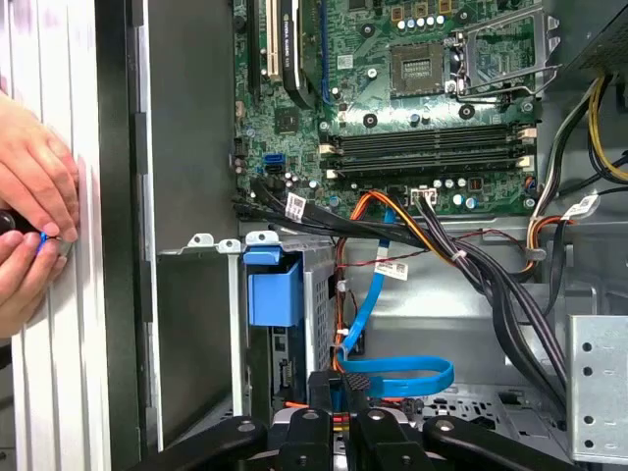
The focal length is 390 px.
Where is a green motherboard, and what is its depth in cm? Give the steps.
Position in the image: (389, 127)
Endpoints: (235, 108), (538, 108)
Apparent span = 538 - 235 = 303 px
Real span ≈ 24.5 cm
Depth = focal length · real span / apparent span = 390 · 24.5 / 303 = 31.5 cm
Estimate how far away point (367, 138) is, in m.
0.317
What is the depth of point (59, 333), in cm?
42.4
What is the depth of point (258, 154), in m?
0.345
